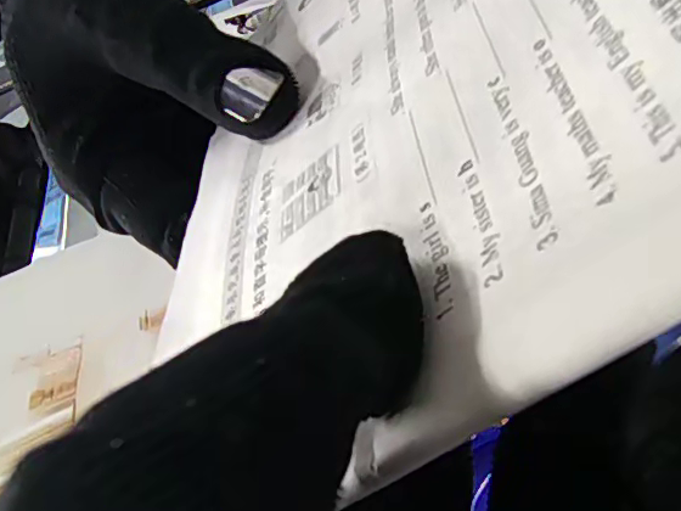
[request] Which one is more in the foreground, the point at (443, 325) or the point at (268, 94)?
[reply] the point at (443, 325)
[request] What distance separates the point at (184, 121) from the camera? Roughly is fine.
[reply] approximately 0.21 m
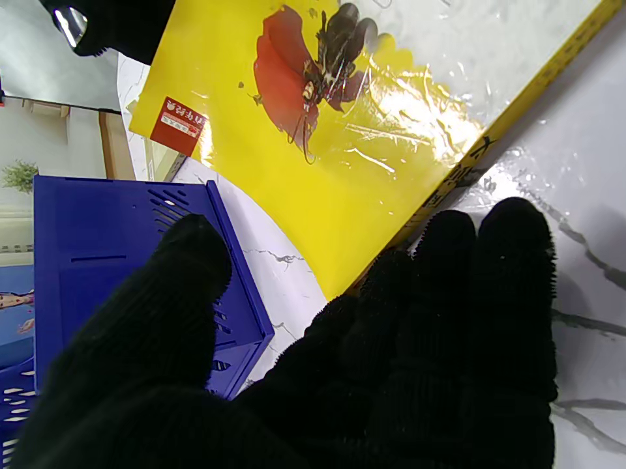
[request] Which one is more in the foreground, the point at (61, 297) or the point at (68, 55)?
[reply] the point at (61, 297)
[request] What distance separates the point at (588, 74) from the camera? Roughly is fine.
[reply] approximately 0.09 m
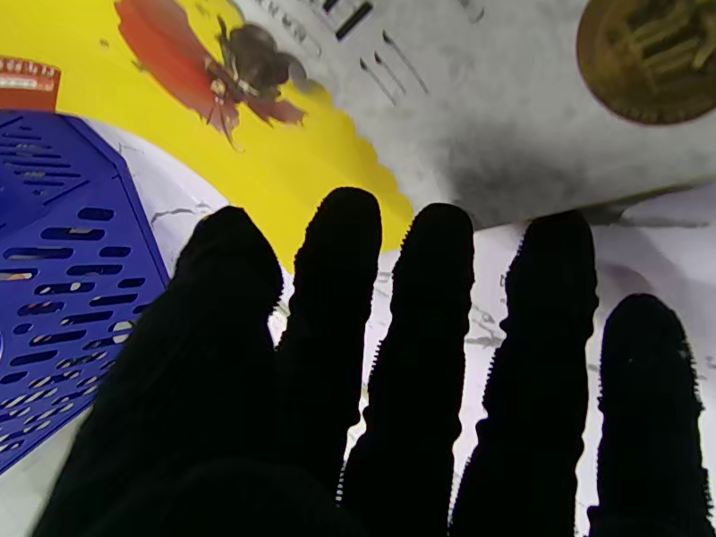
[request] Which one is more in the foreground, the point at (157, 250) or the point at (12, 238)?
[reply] the point at (12, 238)
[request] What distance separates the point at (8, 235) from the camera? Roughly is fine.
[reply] approximately 0.31 m
